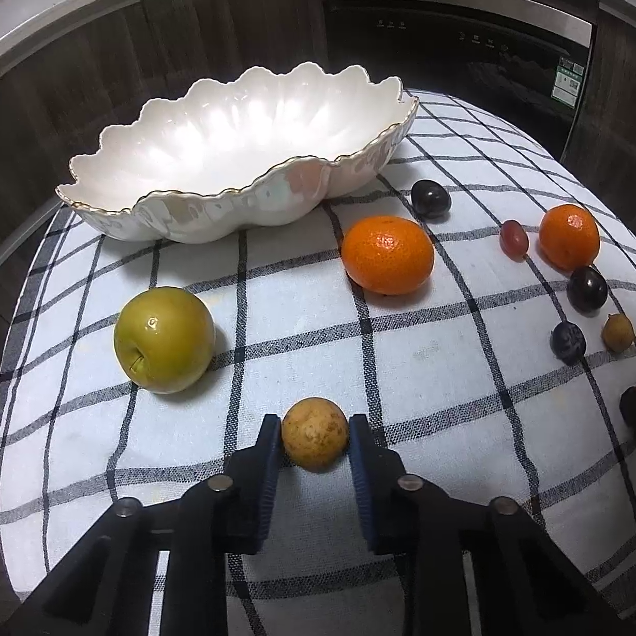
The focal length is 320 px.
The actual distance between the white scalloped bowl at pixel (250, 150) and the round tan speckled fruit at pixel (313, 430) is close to 27 cm.
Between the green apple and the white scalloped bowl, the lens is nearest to the green apple.
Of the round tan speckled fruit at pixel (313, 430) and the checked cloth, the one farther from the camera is the checked cloth.
